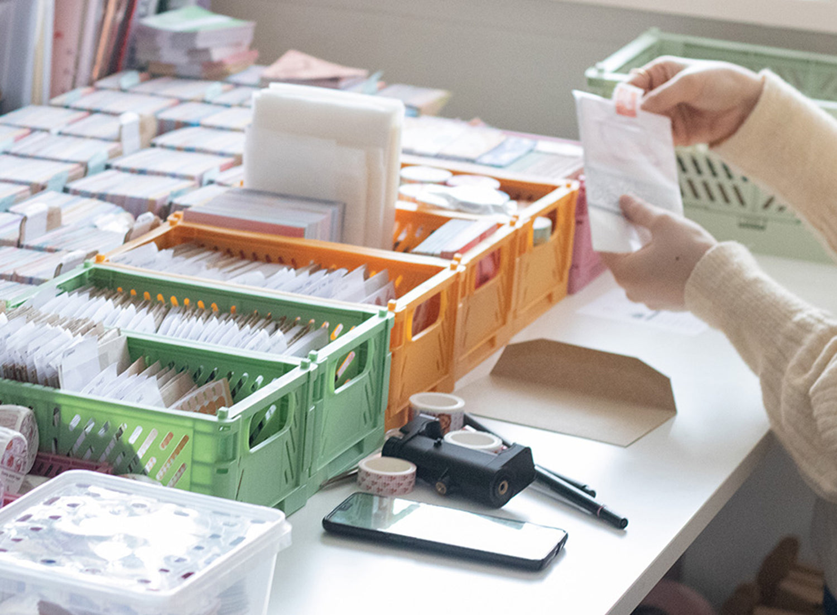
<question>What is the distance between the orange plastic crate at 408,308 and the black tape dispenser at 462,462, measured point to point, in cm? Number only.</question>
<answer>13.3</answer>
<question>Between the point at 682,465 and the smartphone at 446,529, what's the distance, in cm? Number only.</question>
<answer>22.0</answer>
<question>How much distance separates the camera from the smartphone, in cm? Number only.</question>
<answer>106.7</answer>
